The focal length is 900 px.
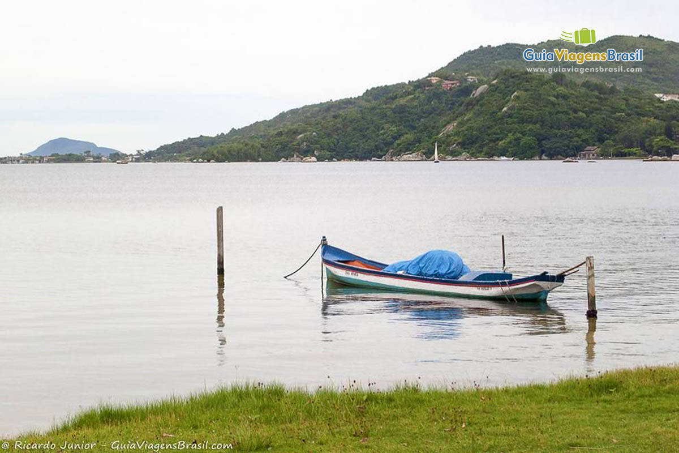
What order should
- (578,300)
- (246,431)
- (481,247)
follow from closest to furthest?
(246,431)
(578,300)
(481,247)

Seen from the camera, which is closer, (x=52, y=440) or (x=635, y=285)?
(x=52, y=440)

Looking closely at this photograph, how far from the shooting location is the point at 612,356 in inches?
813

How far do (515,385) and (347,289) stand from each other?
17.8 meters

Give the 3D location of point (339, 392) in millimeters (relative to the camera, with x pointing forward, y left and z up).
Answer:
(14758, -5, -2711)

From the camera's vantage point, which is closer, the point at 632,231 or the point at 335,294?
the point at 335,294

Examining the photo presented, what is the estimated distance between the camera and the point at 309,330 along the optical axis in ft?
81.7

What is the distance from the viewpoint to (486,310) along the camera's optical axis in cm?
2808

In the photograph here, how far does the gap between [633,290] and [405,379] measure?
17.4 m

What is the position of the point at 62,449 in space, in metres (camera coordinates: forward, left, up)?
(10.76, 3.31, -2.66)

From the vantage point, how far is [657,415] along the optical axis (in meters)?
11.9

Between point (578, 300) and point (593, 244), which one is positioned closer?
point (578, 300)

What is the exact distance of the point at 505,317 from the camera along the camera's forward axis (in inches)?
1056

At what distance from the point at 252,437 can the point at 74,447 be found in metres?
2.14

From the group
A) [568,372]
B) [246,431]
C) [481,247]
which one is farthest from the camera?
[481,247]

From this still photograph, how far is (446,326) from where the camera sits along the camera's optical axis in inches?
992

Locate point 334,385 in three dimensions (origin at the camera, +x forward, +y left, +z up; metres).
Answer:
(17.31, 0.09, -3.06)

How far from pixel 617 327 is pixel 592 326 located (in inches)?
25.4

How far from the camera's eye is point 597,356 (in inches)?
813

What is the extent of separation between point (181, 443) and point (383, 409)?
10.0 ft

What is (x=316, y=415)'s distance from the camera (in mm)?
12289

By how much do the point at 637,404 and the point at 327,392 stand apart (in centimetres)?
452

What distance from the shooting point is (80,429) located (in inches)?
487
